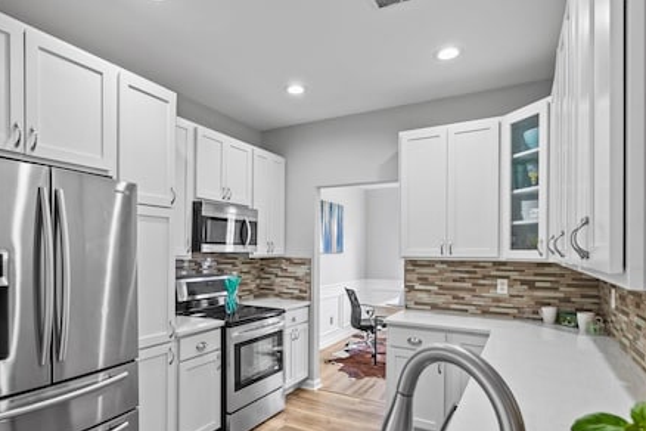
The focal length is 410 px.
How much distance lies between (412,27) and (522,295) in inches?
82.8

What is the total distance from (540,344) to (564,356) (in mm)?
260

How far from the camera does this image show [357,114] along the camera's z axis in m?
4.05

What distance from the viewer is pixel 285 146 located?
4.42m

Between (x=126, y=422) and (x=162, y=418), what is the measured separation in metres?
0.42

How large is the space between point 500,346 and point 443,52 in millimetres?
1867

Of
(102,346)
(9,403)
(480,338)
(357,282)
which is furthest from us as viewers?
(357,282)

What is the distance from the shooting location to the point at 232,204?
11.2 feet

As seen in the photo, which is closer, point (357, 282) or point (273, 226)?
point (273, 226)

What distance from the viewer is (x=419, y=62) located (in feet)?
9.87

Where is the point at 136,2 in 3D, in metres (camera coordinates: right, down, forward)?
(-0.98, -1.10, 2.18)

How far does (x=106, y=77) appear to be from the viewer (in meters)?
2.19

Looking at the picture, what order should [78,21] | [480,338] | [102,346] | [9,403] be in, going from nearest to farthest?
1. [9,403]
2. [102,346]
3. [78,21]
4. [480,338]

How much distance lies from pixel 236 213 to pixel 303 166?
1114mm

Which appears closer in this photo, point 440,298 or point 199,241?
point 199,241

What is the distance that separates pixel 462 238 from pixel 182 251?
209 centimetres

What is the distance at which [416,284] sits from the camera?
144 inches

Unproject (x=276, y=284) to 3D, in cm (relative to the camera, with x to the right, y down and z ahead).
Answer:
(-51, 74, 432)

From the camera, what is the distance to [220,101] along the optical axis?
11.9 ft

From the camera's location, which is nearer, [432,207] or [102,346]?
[102,346]

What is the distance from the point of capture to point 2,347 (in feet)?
4.93

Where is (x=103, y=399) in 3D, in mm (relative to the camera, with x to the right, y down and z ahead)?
(-1065, 892, 1843)

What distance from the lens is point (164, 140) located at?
2555mm
